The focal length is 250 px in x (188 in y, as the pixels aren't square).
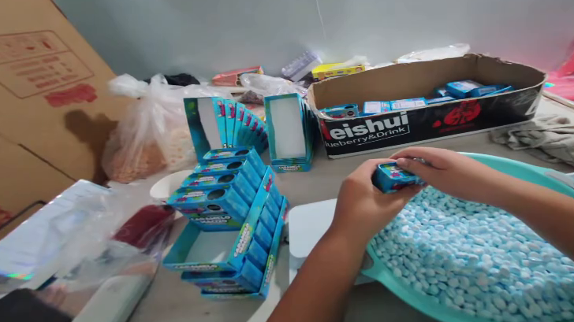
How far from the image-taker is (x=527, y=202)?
0.691 ft

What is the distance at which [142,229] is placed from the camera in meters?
0.54

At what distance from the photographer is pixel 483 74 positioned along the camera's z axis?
598 mm

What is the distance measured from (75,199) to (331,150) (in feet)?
1.94

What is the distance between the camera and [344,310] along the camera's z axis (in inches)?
11.18

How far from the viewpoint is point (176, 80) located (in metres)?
1.14

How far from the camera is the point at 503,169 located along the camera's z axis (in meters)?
0.32

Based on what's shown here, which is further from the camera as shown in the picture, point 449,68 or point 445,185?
point 449,68

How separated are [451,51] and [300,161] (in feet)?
3.16

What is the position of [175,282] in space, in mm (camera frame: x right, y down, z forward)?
(-177, 262, 476)

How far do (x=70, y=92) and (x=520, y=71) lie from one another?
3.779 ft

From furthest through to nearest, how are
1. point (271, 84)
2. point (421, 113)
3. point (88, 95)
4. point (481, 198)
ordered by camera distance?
point (271, 84) → point (88, 95) → point (421, 113) → point (481, 198)

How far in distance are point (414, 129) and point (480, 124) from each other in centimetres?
16.9

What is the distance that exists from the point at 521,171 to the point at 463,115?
0.23 meters

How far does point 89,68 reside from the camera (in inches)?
31.98

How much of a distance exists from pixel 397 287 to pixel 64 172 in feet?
2.80

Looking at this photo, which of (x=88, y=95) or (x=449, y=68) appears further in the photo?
(x=88, y=95)

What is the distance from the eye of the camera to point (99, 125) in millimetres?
844

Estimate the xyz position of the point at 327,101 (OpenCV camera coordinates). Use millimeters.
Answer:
(133, -260, 795)

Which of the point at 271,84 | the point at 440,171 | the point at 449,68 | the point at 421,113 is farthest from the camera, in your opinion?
the point at 271,84

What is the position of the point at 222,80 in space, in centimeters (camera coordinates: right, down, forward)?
(-28.5, -48.1, 116.2)

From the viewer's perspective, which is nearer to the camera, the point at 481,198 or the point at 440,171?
the point at 481,198

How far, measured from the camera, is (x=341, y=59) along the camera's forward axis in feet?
3.54
